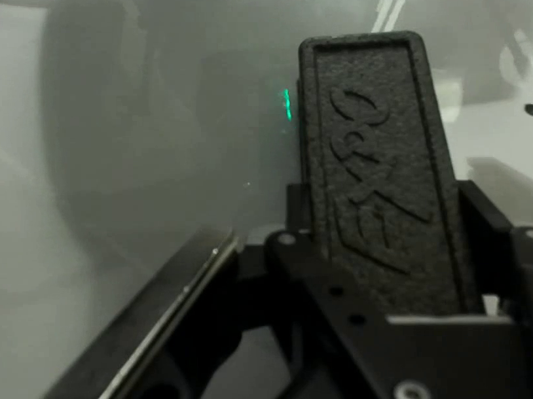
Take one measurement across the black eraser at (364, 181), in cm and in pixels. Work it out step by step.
Physical size: about 4.9 cm
Opposite edges: (309, 194), (450, 163)
Apparent size = sqrt((450 - 309)^2 + (194 - 163)^2) = 144 px
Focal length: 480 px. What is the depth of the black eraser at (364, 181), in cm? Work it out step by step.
Distance = focal length * physical size / apparent size = 480 * 4.9 / 144 = 16.3 cm
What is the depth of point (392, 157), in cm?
16.5
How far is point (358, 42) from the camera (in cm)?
19.0
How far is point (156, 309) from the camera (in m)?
0.09
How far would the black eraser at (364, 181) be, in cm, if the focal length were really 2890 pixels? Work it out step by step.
Distance = focal length * physical size / apparent size = 2890 * 4.9 / 144 = 98.3 cm
